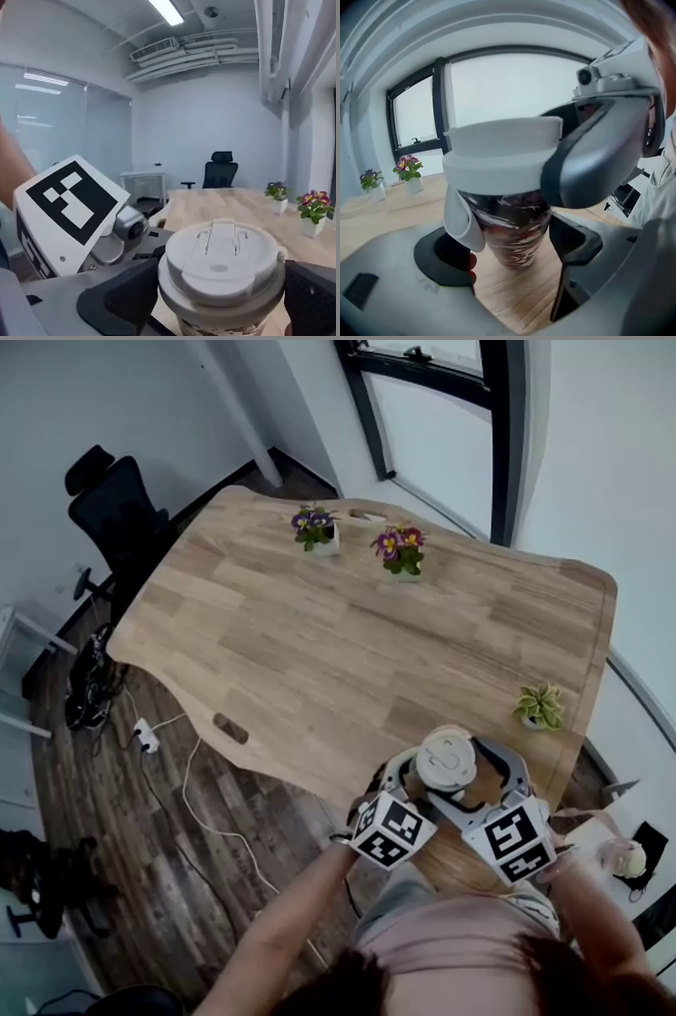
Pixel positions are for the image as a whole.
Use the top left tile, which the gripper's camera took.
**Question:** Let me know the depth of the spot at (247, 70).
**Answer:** 2.31 meters

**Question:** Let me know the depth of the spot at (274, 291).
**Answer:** 0.05 meters

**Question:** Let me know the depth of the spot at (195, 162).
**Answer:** 2.92 meters

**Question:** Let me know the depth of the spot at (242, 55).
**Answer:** 2.06 meters

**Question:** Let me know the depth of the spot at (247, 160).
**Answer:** 2.37 meters

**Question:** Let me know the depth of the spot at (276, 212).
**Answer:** 0.53 meters

